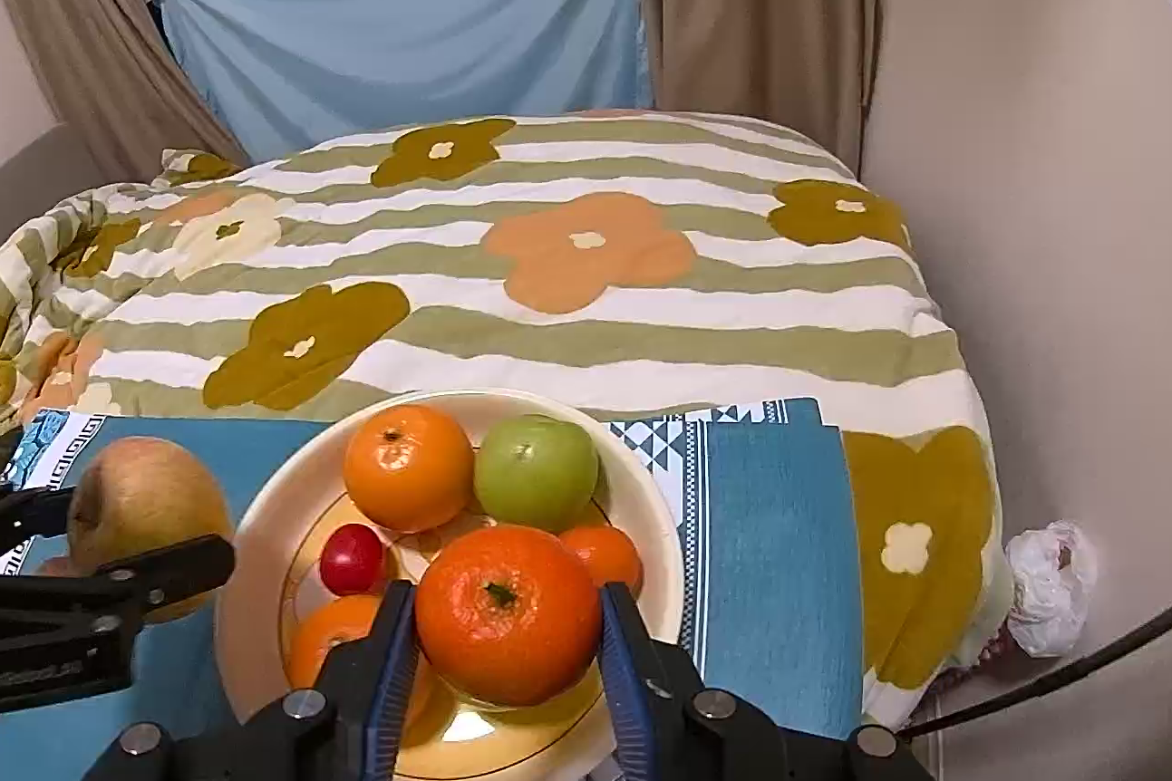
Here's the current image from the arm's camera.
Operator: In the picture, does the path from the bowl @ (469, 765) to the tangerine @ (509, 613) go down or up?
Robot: up
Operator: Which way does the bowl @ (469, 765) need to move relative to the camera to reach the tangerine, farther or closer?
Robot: closer
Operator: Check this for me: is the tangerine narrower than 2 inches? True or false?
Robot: true
